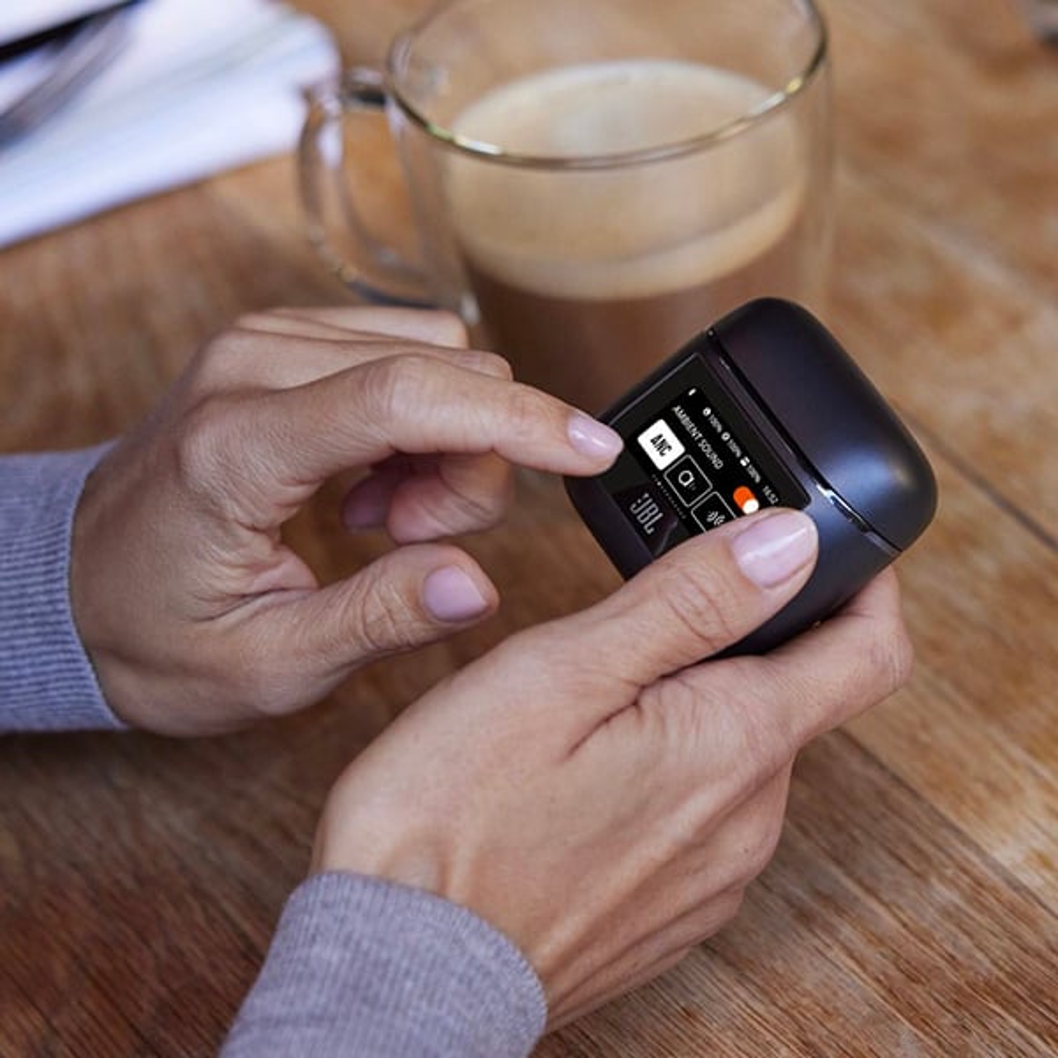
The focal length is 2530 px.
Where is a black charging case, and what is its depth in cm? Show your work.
Location: (764, 457)
Endpoints: (602, 418), (933, 482)
Apparent size = √((933 - 602)² + (482 - 418)²) = 337 px
Physical size ≈ 5.7 cm
Distance from the camera = focal length × physical size / apparent size = 2530 × 5.7 / 337 = 42.8 cm
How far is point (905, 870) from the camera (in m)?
0.449
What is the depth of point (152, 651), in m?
0.460
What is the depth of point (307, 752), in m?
0.489
